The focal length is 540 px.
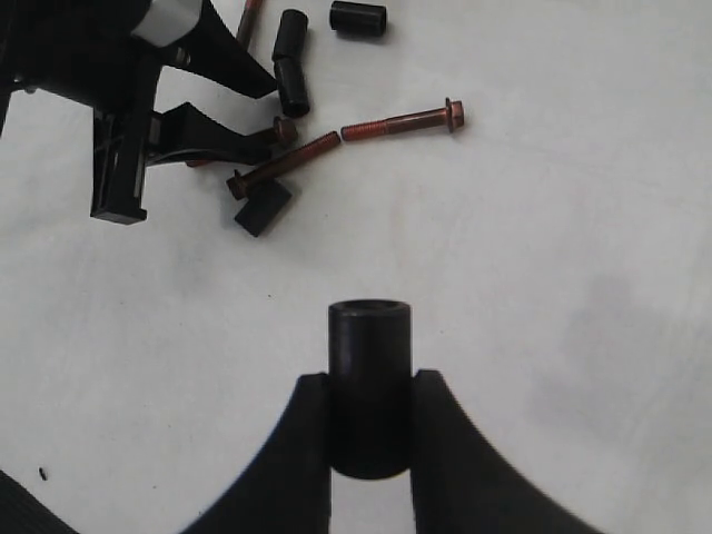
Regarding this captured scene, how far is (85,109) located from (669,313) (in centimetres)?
36.7

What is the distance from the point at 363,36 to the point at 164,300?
19.9 cm

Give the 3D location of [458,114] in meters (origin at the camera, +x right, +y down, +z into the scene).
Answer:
(0.053, -0.071, 0.302)

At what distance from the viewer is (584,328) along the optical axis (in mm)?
273

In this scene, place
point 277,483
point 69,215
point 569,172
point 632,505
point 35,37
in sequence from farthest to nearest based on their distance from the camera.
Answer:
1. point 69,215
2. point 569,172
3. point 632,505
4. point 35,37
5. point 277,483

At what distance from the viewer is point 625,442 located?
25.8cm

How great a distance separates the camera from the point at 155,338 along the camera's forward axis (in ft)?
1.040

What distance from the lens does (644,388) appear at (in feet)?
0.860

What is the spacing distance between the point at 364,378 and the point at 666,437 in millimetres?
214

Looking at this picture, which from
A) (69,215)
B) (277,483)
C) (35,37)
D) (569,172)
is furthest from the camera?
(69,215)

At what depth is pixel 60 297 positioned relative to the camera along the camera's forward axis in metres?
0.335

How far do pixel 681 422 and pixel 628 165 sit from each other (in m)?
0.128

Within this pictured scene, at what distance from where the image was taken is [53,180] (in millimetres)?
358

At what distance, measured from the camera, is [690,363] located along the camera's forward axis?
0.855ft

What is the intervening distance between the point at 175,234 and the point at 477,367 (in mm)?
191

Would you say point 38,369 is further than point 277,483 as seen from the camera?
Yes

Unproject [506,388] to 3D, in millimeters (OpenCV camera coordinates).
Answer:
(71, 72, 274)

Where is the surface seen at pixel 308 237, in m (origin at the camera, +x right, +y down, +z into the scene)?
(-0.031, -0.003, 0.313)

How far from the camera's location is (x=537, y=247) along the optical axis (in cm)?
28.7

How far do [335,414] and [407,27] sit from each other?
0.281 meters

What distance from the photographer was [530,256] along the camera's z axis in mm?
287

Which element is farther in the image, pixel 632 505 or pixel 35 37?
pixel 632 505
